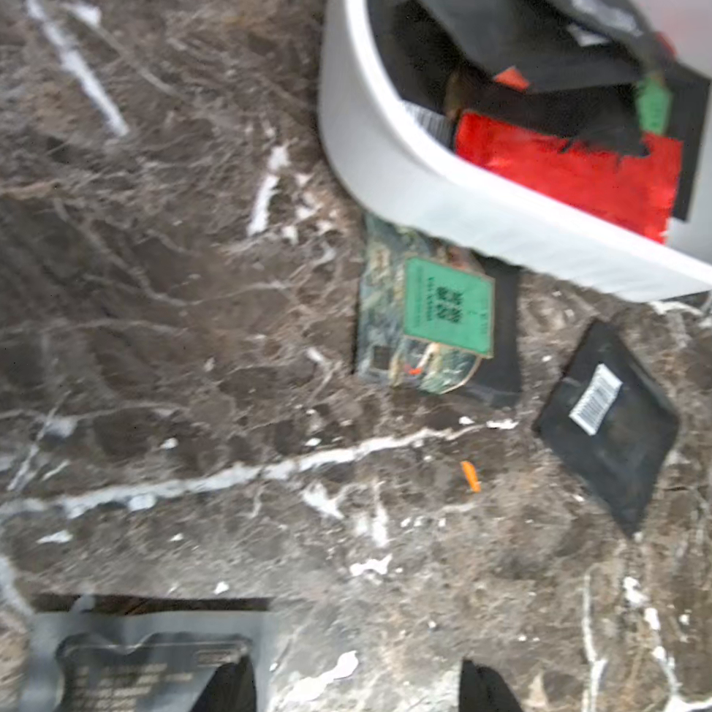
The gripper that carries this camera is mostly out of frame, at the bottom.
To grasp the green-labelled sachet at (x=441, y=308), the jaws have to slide right.
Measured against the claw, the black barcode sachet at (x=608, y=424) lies right.
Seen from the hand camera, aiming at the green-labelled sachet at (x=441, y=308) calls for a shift up.
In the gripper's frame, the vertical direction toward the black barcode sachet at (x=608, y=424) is down.
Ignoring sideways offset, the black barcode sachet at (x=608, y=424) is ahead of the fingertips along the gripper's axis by 17 centimetres.
